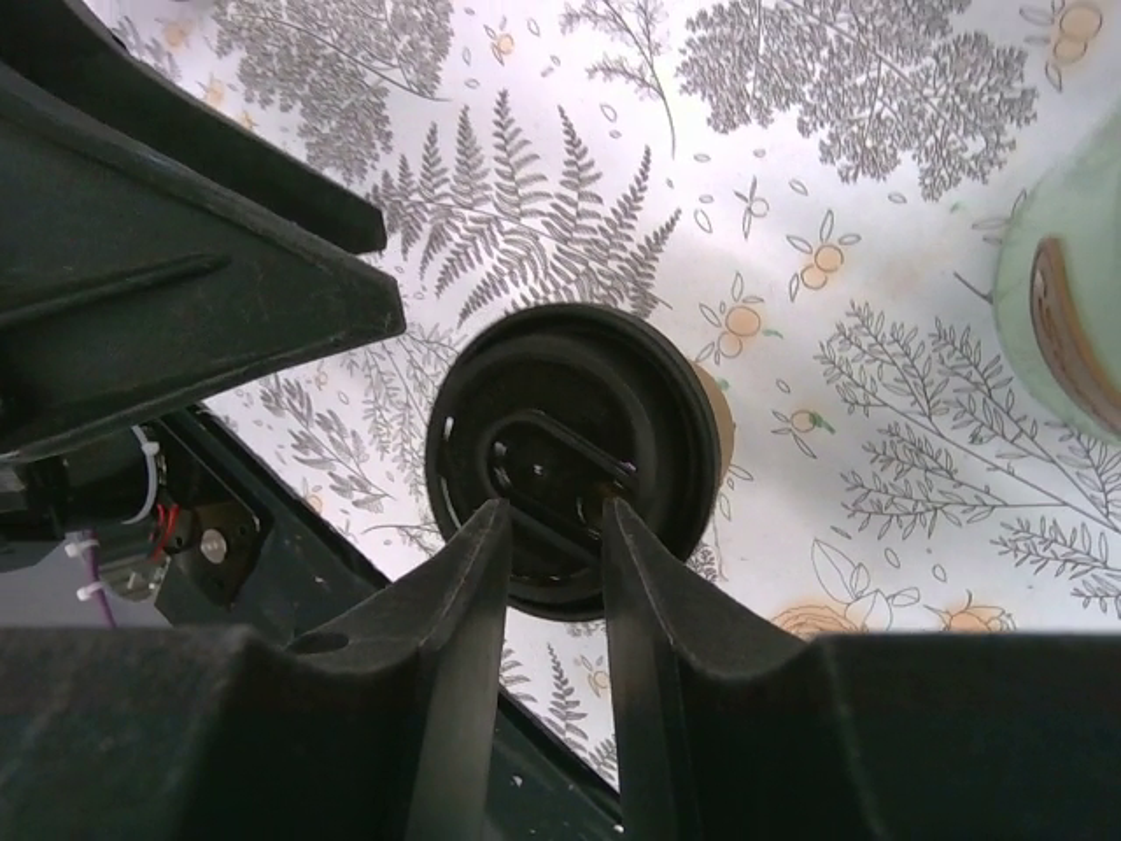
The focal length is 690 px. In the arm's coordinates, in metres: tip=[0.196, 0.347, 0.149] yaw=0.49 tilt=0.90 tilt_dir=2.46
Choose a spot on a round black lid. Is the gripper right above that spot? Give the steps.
Round black lid: at (570, 410)
Going straight down, the gripper lands at: (604, 497)
Error right in the picture: about -0.010 m
Error up in the picture: about 0.021 m
Picture right, in the arm's axes = (cos(yaw), sin(yaw)) = (cos(0.49), sin(0.49)) = (0.882, 0.471)
Picture up, in the arm's axes = (-sin(yaw), cos(yaw)) = (-0.471, 0.882)
Move = error right * picture right + error up * picture up = -0.010 * (0.882, 0.471) + 0.021 * (-0.471, 0.882) = (-0.019, 0.014) m
Goal = tip + move = (0.196, 0.347) + (-0.019, 0.014) = (0.177, 0.361) m
Length of the move = sqrt((-0.019)^2 + 0.014^2) = 0.024 m
Lined up (within 0.02 m)? 0.024 >= 0.02, so no
